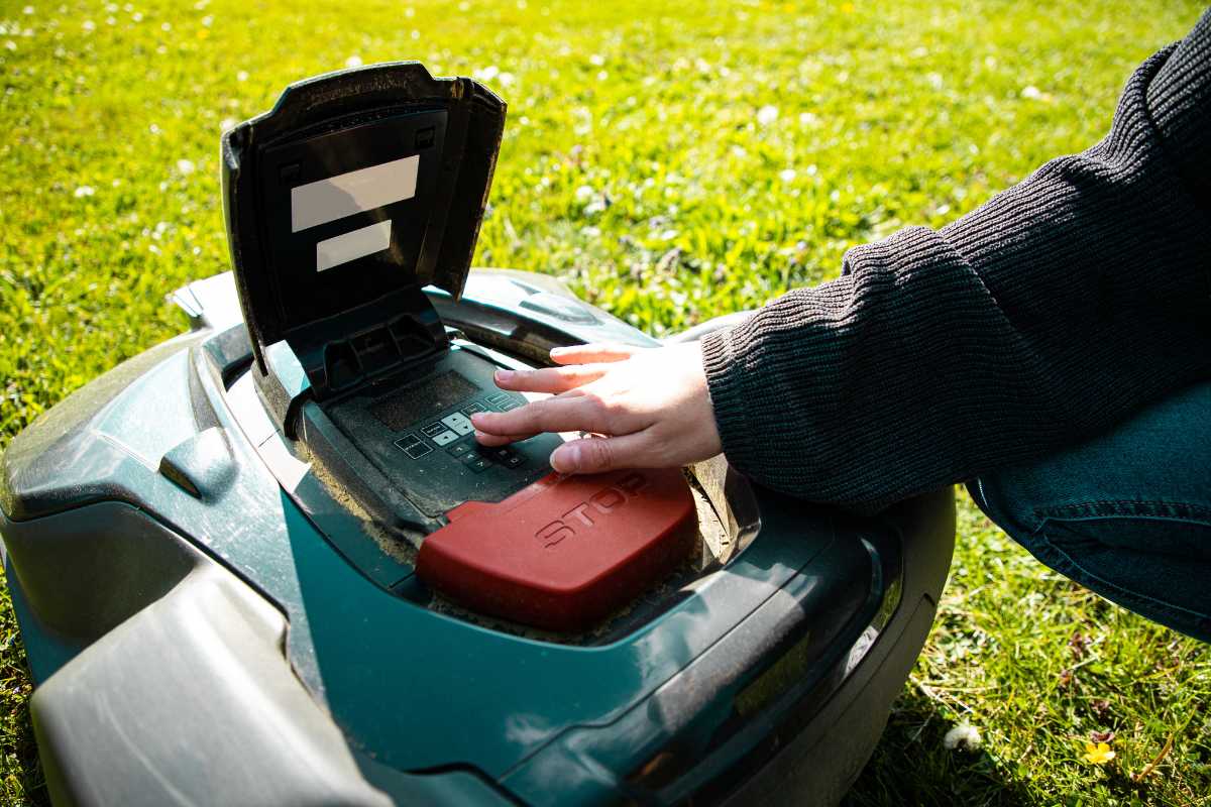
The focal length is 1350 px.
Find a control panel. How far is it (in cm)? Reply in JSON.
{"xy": [441, 436], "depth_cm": 90.0}
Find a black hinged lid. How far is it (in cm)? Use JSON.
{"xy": [357, 207], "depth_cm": 88.9}
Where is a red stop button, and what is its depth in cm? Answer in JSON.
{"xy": [562, 547], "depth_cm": 78.7}
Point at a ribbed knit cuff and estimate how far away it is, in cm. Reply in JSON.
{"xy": [727, 394], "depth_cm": 79.3}
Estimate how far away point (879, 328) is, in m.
0.80
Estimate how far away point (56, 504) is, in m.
0.87
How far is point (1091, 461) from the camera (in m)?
0.83
